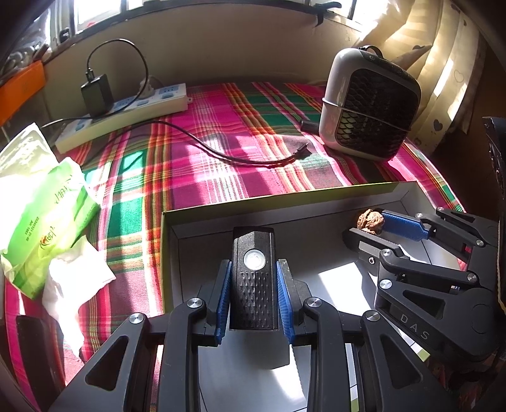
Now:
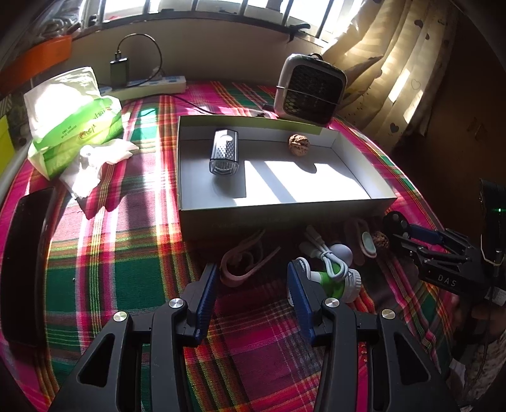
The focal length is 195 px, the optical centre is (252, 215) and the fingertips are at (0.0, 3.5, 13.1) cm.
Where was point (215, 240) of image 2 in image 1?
out of view
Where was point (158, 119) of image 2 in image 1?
[145, 180]
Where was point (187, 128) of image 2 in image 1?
[184, 227]
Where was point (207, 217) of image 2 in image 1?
out of view
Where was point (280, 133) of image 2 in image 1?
[339, 204]
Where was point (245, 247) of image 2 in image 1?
out of view
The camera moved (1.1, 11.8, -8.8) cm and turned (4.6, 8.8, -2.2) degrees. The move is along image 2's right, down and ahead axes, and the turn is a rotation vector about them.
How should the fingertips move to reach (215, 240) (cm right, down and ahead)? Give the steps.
In image 1: out of view, so can't triangulate
Depth by eye ≈ 14.7 cm
Right of the camera = (x - centre x) · depth / focal length = (215 - 252) · 14.7 / 195 = -2.8 cm
Down from the camera = (y - centre y) · depth / focal length = (240 - 215) · 14.7 / 195 = 1.9 cm
From the fingertips = (right, down, depth) - fingertips = (-2.8, 1.9, 14.7) - (0.0, 3.5, 13.1) = (-2.8, -1.6, 1.6) cm
Between the fingers? no
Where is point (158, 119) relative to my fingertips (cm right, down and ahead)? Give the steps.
In image 1: (145, 180)
Lens distortion: too large to triangulate
Depth by eye ≈ 24.2 cm
Right of the camera ≈ -14.0 cm
Down from the camera ≈ -14.3 cm
From the fingertips = (right, down, depth) - fingertips = (-14.0, -14.3, 24.2) - (0.0, 3.5, 13.1) = (-14.0, -17.8, 11.1) cm
Between the fingers? no
